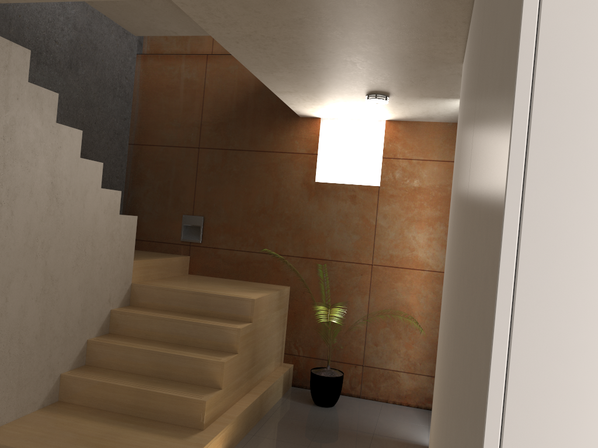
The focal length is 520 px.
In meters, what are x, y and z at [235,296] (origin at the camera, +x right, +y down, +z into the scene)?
(-0.48, 0.55, 3.96)

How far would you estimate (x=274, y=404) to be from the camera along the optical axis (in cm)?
432

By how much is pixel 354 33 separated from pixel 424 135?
209 centimetres

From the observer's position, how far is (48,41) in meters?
4.14

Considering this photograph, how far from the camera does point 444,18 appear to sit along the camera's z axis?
2.40 m

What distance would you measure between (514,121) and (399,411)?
4.19 m

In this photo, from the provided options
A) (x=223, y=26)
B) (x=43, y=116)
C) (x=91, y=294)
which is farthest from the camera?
(x=91, y=294)

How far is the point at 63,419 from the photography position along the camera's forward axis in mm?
3150

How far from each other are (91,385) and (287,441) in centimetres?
137

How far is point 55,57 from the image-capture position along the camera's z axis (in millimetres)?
4228

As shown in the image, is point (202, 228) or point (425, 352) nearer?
point (425, 352)

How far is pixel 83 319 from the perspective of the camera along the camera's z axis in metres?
3.62

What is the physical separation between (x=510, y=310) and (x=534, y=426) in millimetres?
145

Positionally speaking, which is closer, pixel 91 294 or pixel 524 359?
pixel 524 359

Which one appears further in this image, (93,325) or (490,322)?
(93,325)

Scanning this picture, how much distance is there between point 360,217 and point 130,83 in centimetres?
271

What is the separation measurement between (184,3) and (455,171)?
1576 millimetres

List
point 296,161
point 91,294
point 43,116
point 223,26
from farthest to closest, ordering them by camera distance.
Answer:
point 296,161
point 91,294
point 43,116
point 223,26

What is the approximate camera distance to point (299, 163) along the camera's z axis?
4868mm

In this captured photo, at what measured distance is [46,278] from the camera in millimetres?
3228

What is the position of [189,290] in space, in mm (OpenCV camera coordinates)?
(-852, 520, 4030)

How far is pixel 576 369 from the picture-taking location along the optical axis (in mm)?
633

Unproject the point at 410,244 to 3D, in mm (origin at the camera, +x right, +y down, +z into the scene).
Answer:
(988, 184, 4598)
